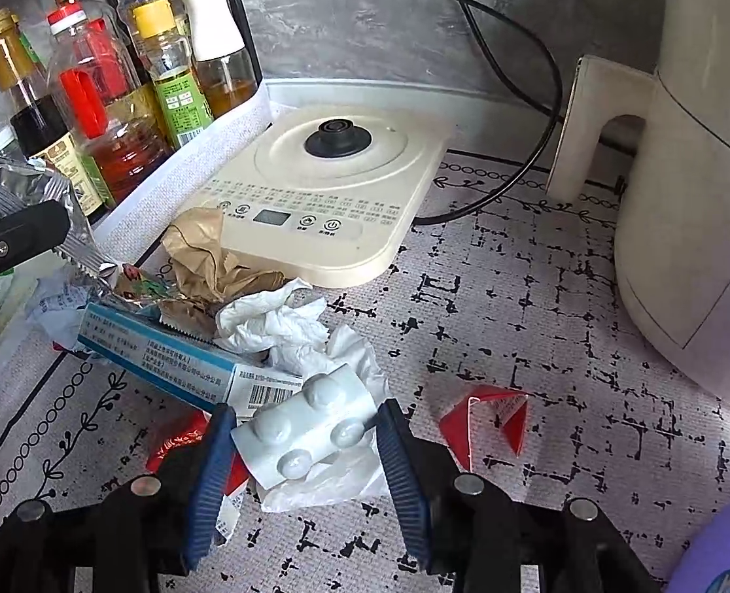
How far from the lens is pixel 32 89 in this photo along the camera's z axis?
23.1 cm

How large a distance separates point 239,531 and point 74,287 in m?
0.172

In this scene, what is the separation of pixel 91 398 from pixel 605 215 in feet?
1.325

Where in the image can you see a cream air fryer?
[716, 152]

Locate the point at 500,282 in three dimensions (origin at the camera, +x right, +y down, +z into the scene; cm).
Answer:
(8.7, -0.9, 24.7)

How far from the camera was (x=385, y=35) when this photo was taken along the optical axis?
32.4 cm

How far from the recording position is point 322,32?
0.341 meters

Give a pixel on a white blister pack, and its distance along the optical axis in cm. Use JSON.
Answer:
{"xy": [311, 434], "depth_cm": 10.5}

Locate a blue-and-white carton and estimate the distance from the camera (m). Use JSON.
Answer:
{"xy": [153, 354], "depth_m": 0.150}

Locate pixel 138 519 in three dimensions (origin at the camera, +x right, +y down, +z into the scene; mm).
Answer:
(-40, 41, 57)

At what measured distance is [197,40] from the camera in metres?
0.304

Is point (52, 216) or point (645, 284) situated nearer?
point (52, 216)

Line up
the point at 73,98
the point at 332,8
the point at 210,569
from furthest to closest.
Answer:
1. the point at 332,8
2. the point at 73,98
3. the point at 210,569

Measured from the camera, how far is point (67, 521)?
5.5 cm

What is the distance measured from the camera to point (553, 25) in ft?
0.838

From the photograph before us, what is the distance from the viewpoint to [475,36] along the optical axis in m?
0.284

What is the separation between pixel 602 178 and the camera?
315 mm

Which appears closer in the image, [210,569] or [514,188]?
[210,569]

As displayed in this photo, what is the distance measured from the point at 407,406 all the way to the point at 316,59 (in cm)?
35.4

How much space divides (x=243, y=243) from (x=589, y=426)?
0.760ft
